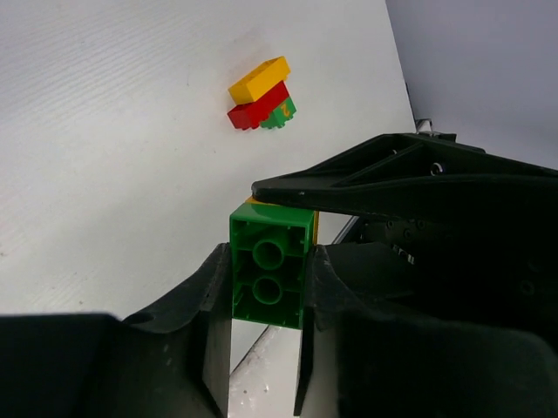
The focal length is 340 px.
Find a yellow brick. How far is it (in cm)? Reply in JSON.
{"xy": [272, 71], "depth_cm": 34.6}
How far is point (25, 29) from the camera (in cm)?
23.2
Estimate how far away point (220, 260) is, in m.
0.126
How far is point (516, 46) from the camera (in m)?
0.509
